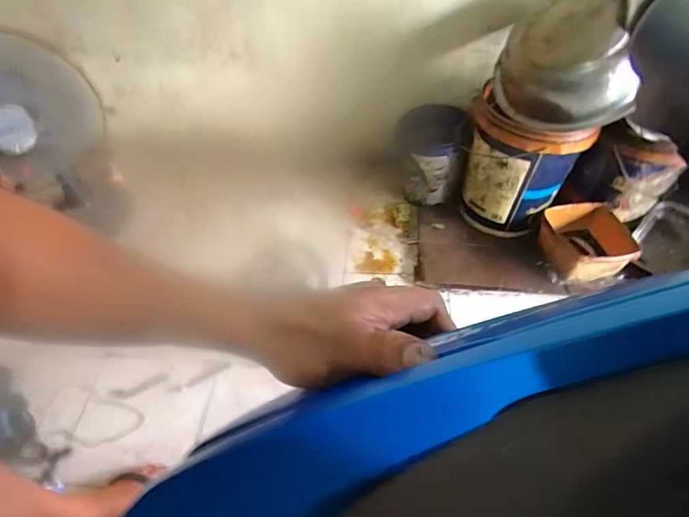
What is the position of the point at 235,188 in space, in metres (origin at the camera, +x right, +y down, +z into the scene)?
(-0.477, -0.306, 1.894)

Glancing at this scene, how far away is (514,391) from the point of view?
0.554 ft

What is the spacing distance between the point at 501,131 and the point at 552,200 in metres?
0.314

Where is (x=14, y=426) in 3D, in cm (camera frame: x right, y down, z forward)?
(-77.1, 39.3, 101.1)

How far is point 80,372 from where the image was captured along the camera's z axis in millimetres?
1088

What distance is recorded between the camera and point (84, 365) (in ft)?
3.601

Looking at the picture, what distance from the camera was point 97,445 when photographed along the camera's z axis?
0.990 m

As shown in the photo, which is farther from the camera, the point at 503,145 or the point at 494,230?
the point at 494,230

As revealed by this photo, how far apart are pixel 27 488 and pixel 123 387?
1.110 ft

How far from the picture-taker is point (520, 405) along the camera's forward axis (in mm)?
166

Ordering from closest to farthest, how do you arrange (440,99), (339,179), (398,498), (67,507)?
1. (398,498)
2. (67,507)
3. (440,99)
4. (339,179)

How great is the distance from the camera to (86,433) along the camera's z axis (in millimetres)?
1003

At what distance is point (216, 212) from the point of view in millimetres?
1961

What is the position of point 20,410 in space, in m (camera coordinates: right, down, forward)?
(-0.773, 0.363, 1.033)

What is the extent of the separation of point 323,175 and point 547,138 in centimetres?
98.3

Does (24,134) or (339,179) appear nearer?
(24,134)

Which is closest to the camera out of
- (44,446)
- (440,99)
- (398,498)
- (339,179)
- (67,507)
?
(398,498)

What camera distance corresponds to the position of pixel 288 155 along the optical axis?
1804mm

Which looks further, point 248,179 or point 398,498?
point 248,179

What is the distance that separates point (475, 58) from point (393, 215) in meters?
0.537

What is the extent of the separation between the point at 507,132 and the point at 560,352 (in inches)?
40.60

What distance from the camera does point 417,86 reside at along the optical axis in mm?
1504

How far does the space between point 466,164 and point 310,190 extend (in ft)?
2.585
